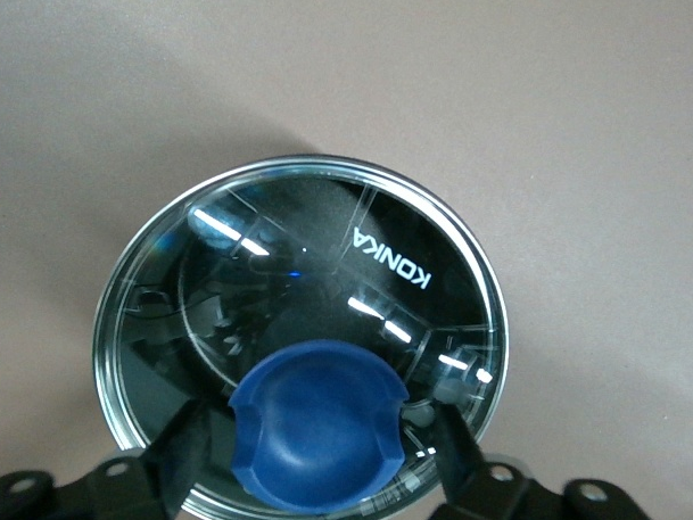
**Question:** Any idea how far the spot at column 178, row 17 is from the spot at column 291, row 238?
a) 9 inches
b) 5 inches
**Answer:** b)

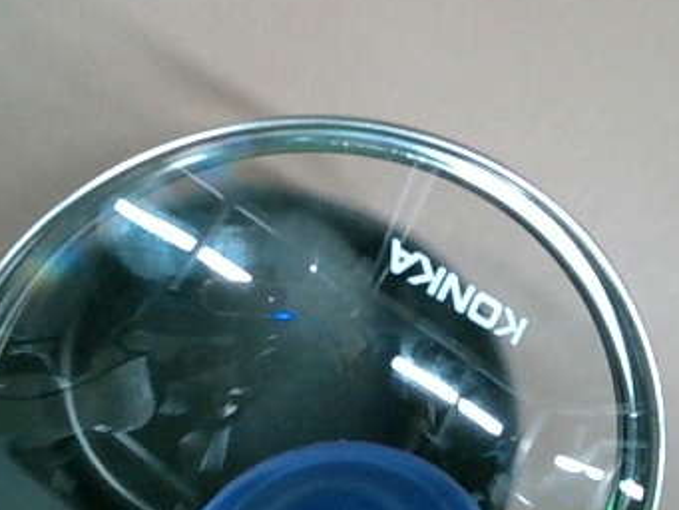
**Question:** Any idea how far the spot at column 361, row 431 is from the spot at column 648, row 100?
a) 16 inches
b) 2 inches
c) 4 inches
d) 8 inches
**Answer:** d)

